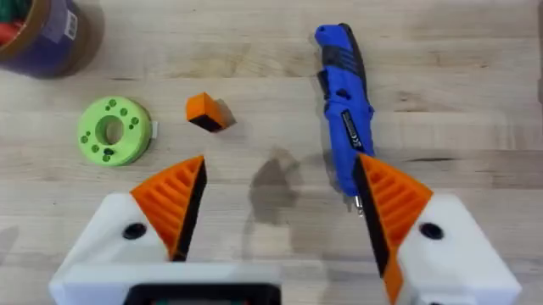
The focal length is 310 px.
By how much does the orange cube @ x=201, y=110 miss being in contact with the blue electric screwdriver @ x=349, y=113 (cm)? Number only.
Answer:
12.0
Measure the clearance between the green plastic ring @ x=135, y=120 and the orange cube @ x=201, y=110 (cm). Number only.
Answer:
7.2
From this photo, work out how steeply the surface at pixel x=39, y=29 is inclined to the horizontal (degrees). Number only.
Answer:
87
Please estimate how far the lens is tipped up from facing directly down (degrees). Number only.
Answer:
7
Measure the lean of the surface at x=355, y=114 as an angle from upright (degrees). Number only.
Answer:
78
